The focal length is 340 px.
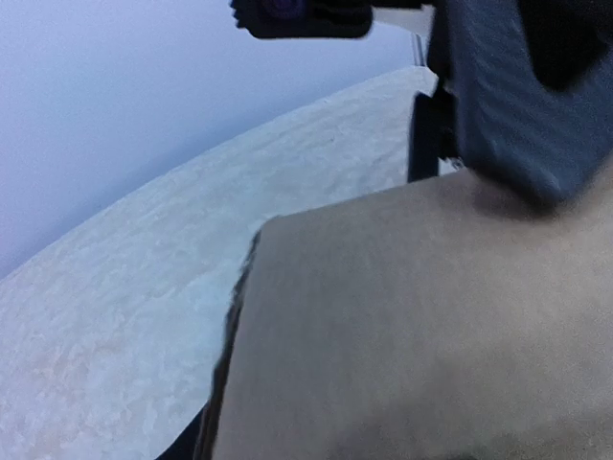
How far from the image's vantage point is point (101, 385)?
149mm

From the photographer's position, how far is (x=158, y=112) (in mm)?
357

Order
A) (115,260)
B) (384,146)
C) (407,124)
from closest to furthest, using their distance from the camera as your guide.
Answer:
(115,260) → (384,146) → (407,124)

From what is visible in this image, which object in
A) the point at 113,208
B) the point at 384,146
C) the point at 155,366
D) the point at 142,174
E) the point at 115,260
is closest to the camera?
the point at 155,366

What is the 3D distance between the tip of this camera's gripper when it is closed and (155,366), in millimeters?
101

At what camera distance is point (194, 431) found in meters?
0.066

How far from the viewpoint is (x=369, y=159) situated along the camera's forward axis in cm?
26.9

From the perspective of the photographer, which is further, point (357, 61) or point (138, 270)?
point (357, 61)

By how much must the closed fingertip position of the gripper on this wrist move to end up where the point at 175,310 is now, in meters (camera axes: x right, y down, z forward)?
(-0.078, -0.004, 0.090)

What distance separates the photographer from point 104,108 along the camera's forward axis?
1.045 ft

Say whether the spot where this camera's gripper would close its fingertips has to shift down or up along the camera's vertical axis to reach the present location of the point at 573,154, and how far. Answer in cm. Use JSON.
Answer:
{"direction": "up", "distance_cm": 6.1}

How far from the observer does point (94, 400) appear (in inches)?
5.56

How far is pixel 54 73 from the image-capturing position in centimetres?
26.7

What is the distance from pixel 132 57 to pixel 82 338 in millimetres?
301

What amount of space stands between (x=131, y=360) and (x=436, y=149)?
7.06 inches

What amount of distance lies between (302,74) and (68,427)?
468 millimetres

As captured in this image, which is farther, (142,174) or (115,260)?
(142,174)

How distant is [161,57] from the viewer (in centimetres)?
33.1

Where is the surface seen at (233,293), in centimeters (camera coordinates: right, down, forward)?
(-4.2, 3.5, 18.5)

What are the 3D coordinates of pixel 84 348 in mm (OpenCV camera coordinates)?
(-141, 75, 174)

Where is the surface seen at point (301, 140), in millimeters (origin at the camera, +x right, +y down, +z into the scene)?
(-6, -93, 339)

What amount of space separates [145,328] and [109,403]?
2.02 inches

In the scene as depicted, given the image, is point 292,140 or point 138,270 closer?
point 138,270

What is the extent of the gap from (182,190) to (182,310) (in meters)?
0.166

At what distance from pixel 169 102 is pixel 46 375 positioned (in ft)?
1.038

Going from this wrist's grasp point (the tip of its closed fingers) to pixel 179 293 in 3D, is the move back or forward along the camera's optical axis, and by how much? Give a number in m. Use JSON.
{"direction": "forward", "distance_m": 0.101}

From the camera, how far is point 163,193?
324 millimetres
